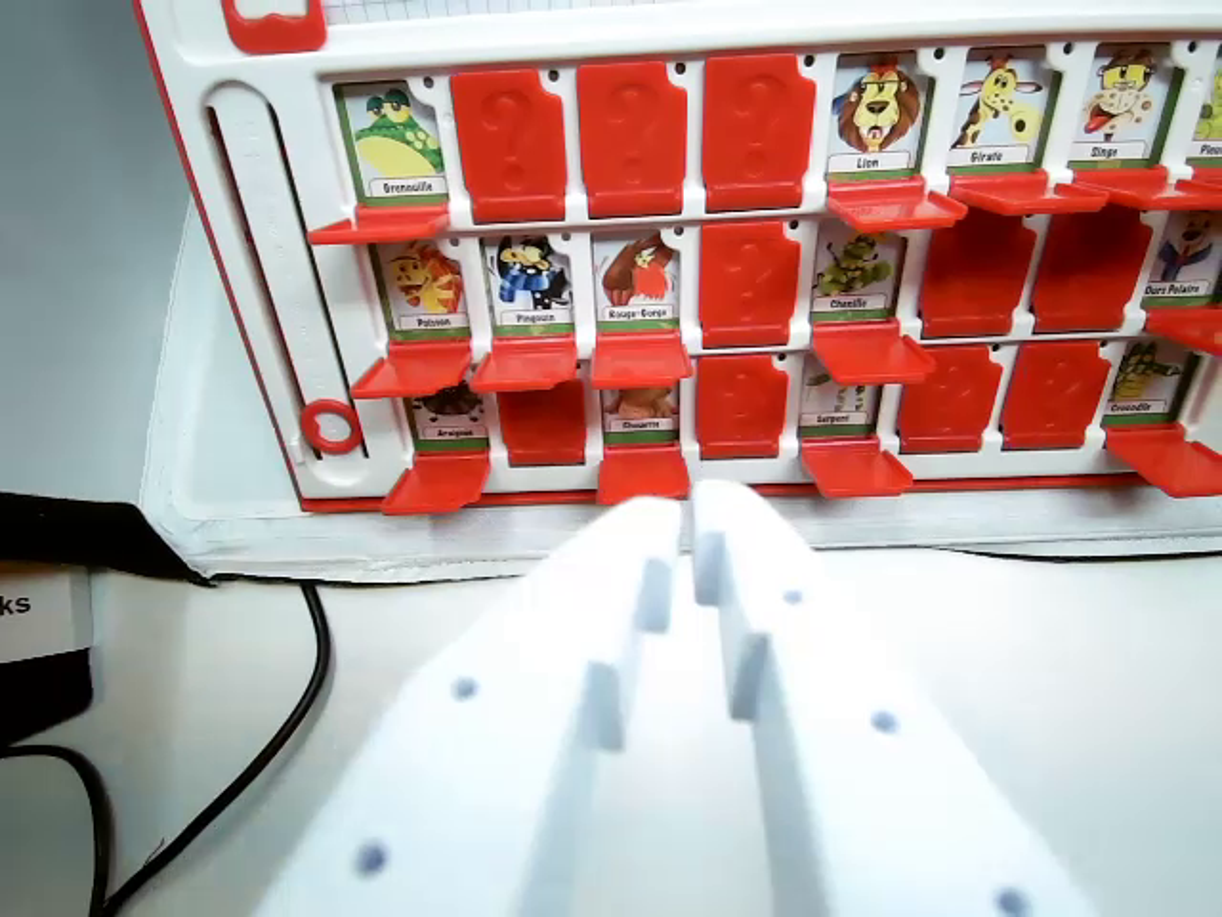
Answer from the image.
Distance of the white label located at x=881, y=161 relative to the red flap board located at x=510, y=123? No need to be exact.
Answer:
10 centimeters
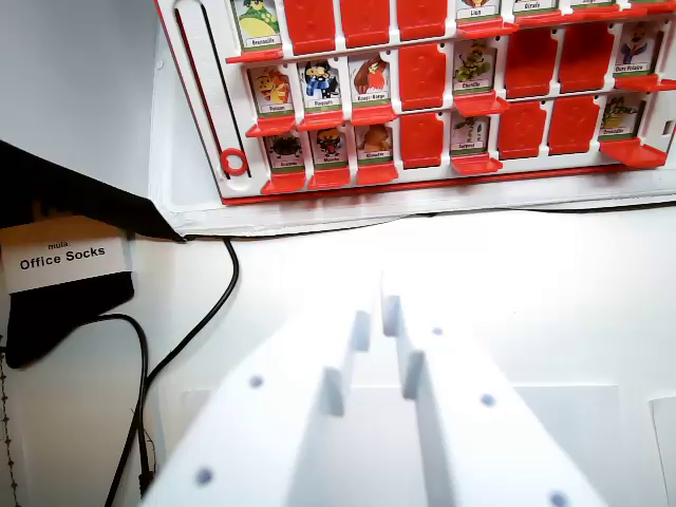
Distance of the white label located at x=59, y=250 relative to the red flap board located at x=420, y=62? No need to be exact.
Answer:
30 centimeters
